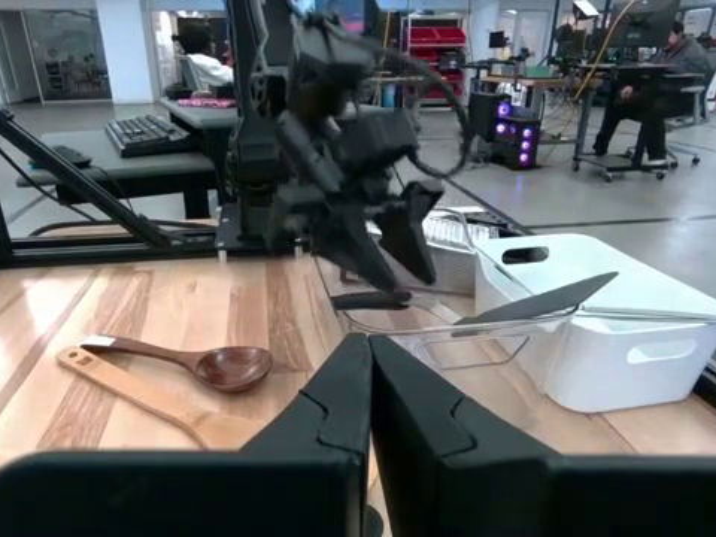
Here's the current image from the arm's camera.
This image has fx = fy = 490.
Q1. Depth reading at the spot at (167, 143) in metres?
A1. 1.004

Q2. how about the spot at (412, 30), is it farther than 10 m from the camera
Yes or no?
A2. No.

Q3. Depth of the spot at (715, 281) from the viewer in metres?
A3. 2.706

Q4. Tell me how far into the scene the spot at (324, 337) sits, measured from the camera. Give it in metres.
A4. 0.500

